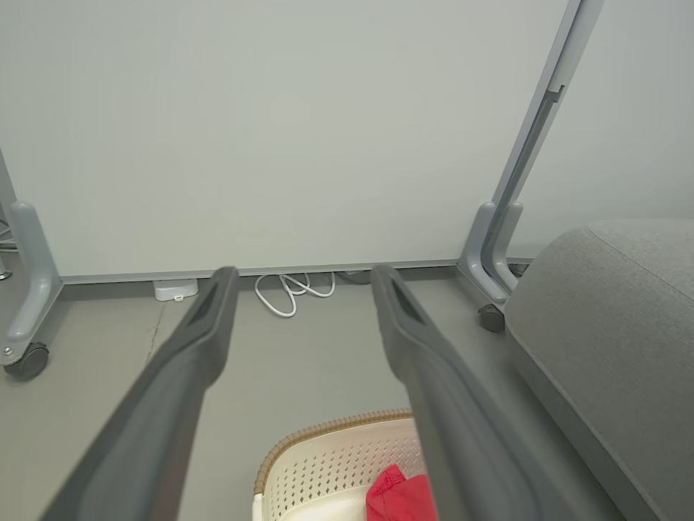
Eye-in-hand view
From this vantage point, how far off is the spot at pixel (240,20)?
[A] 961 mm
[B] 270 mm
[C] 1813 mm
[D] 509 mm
D

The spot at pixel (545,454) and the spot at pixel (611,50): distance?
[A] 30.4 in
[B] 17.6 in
A

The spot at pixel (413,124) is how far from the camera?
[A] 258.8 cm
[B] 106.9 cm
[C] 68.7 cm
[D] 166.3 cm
C

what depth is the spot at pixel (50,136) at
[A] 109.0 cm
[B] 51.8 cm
B

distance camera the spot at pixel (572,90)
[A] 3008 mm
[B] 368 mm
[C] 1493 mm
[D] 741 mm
D

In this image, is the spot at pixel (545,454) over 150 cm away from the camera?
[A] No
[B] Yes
A

